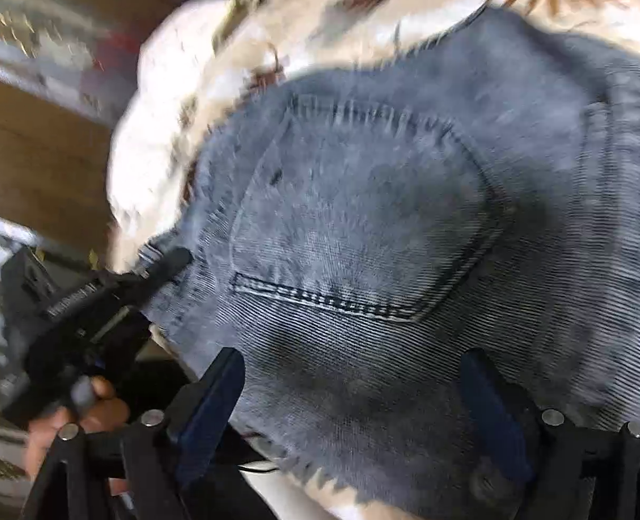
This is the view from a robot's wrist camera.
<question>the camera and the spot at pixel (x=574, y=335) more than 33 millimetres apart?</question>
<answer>yes</answer>
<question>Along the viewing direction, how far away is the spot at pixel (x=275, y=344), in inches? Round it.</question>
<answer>6 inches</answer>
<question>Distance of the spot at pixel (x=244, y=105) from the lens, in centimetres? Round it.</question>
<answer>20 centimetres</answer>
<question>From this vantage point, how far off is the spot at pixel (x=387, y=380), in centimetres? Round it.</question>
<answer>12 centimetres</answer>
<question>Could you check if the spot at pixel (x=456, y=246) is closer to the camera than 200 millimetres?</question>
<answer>yes</answer>
